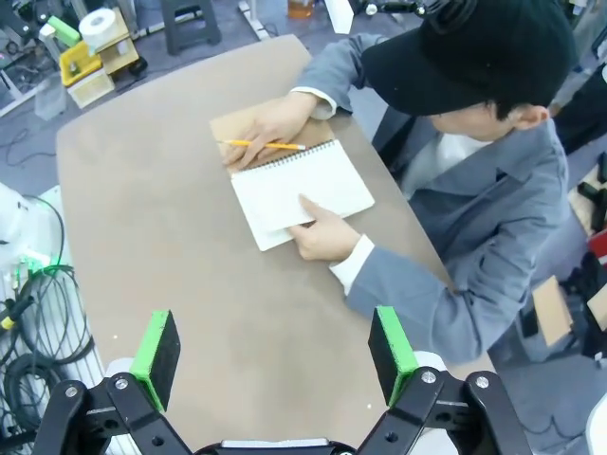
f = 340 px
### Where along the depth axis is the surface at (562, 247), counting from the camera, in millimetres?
The camera sees the surface at (562, 247) at a depth of 1562 millimetres.

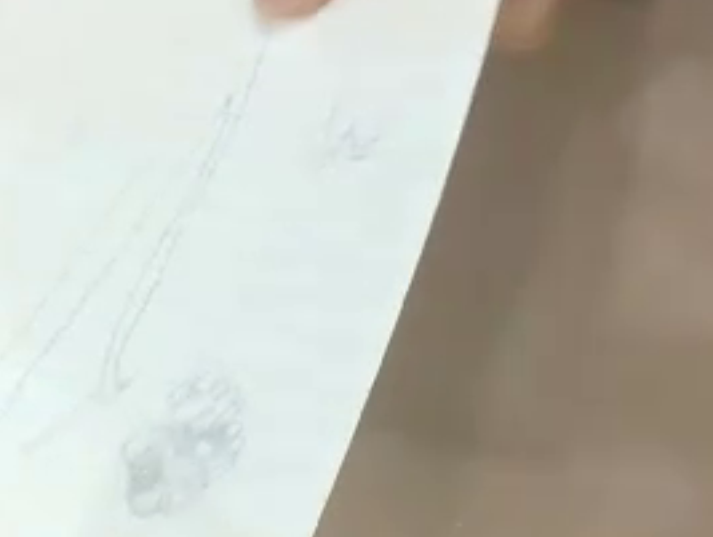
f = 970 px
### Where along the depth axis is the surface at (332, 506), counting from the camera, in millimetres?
The camera sees the surface at (332, 506) at a depth of 367 millimetres.

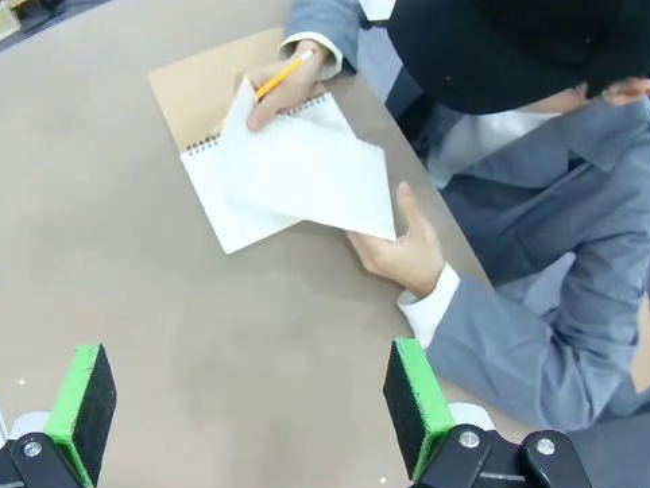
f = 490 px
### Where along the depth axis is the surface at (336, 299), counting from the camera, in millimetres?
The camera sees the surface at (336, 299) at a depth of 545 millimetres.

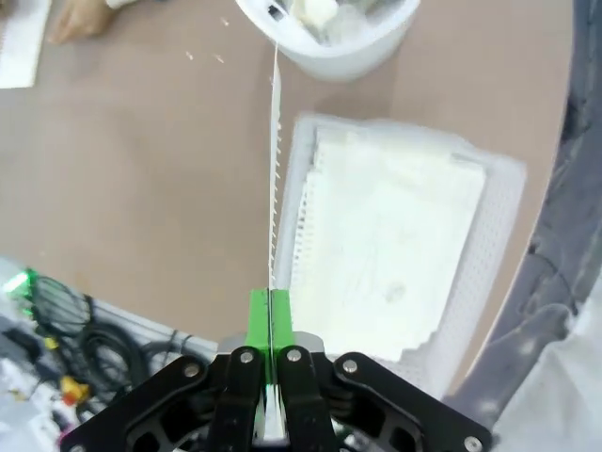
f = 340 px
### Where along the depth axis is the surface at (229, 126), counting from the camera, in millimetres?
The camera sees the surface at (229, 126) at a depth of 367 millimetres.

